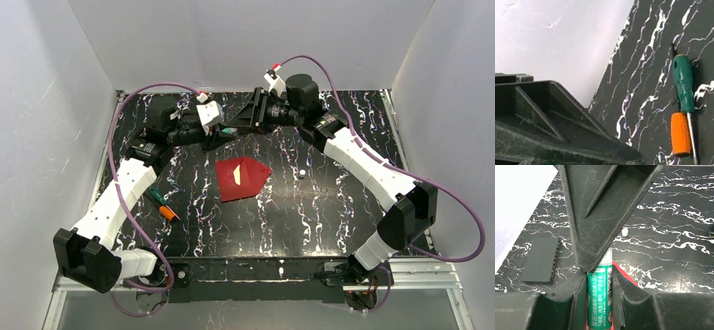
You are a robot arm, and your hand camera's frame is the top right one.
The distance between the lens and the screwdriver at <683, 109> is 0.523 metres.
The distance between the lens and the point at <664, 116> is 0.582 metres.
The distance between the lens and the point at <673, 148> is 0.514 metres.
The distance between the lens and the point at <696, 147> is 0.513 metres.
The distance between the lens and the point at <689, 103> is 0.524 metres.
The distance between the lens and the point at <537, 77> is 0.745 metres.
